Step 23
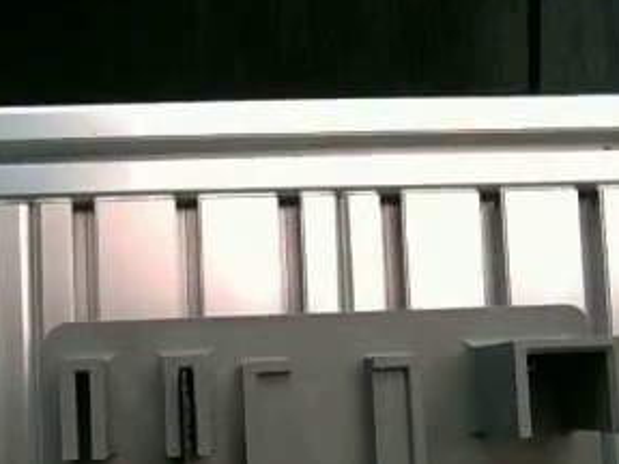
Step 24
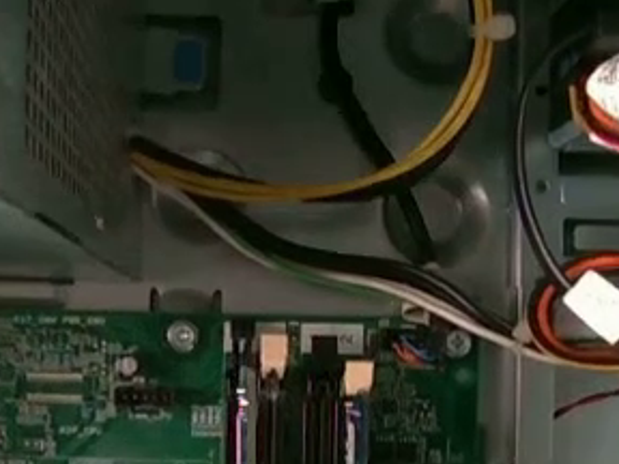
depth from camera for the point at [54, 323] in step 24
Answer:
Around 22cm
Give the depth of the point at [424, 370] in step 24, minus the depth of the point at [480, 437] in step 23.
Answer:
-10cm
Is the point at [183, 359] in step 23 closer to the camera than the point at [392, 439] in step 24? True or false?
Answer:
False
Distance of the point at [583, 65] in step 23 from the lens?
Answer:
Around 127cm
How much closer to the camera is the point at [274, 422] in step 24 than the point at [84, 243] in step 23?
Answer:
11cm
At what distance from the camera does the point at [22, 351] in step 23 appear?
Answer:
Around 31cm
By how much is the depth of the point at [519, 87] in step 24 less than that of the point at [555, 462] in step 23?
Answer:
9cm
